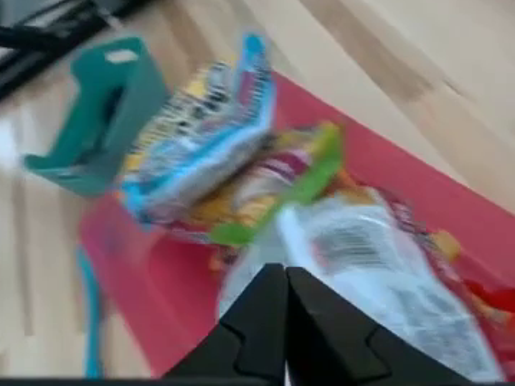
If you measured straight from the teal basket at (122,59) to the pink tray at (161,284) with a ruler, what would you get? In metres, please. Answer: Around 0.253 metres.
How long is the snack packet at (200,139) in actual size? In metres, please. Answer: around 0.110 metres
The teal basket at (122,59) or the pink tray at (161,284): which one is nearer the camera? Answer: Closer: the pink tray
